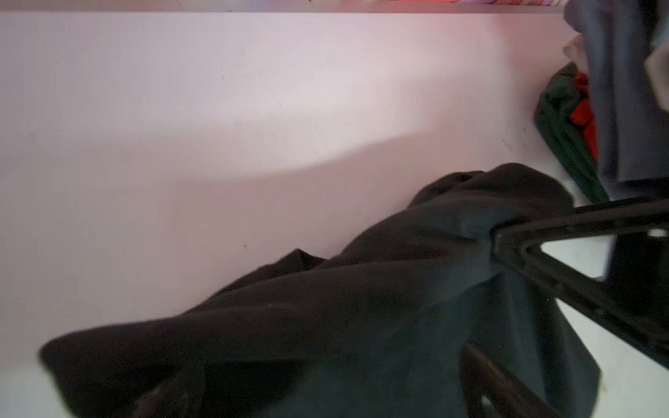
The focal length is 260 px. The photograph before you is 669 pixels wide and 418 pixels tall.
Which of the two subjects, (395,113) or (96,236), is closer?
(96,236)

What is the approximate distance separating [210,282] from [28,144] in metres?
0.123

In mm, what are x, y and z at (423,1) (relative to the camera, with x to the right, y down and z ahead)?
(106, -231, 320)

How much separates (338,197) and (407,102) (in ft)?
0.386

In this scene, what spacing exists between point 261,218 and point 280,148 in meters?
0.052

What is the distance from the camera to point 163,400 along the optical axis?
2.74 inches

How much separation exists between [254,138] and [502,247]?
170 millimetres

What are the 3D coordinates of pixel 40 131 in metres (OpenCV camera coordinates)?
(-0.167, -0.041, 0.145)

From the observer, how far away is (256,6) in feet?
0.760

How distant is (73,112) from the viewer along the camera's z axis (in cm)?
15.3

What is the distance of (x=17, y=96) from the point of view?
146mm

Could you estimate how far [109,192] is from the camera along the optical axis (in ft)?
0.490

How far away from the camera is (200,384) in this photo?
3.56 inches

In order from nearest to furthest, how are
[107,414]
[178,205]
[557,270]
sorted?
1. [107,414]
2. [557,270]
3. [178,205]

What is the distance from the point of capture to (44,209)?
0.449ft

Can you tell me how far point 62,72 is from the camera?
15.7 cm

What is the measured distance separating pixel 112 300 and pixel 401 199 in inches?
7.83

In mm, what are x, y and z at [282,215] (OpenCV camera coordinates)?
(-36, 4, 181)

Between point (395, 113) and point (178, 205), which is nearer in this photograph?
point (178, 205)

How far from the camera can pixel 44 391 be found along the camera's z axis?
0.119 m

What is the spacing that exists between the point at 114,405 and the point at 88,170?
119mm

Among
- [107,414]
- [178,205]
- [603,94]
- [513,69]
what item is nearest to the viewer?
[107,414]

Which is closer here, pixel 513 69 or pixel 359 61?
pixel 359 61
